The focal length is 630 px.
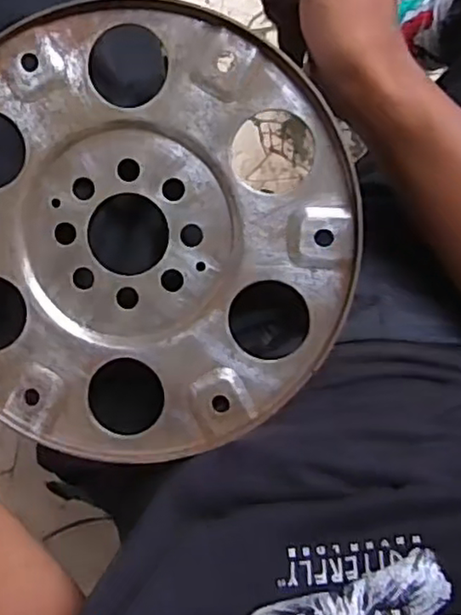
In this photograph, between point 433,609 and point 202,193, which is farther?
point 202,193

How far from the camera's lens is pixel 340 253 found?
1.228ft

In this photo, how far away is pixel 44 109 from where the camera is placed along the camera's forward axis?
36.5cm

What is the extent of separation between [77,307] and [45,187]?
0.076m

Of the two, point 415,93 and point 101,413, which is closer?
point 415,93

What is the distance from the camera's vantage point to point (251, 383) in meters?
0.385

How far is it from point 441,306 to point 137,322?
190mm

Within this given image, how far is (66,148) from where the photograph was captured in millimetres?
370

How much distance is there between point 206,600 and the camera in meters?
0.312

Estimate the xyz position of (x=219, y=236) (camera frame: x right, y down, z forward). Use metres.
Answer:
(-0.007, -0.043, 0.379)

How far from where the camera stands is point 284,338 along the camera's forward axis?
39.9cm

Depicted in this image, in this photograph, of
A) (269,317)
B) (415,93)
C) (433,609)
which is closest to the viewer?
(433,609)

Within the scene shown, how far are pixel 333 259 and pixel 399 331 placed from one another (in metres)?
0.063

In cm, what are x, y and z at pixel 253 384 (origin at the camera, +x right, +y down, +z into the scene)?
(1.3, 4.5, 38.5)

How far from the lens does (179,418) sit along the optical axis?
0.387 m

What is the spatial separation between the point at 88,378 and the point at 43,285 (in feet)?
0.207

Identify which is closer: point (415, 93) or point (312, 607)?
point (312, 607)

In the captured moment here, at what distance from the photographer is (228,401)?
1.265 ft

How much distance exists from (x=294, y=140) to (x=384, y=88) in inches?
18.44

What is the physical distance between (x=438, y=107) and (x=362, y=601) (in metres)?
0.253

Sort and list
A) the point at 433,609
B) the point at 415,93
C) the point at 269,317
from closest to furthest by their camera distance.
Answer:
1. the point at 433,609
2. the point at 415,93
3. the point at 269,317

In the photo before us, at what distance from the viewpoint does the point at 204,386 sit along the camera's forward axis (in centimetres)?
38.6

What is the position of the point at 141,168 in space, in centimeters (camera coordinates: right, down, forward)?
(-5.4, -8.4, 37.4)
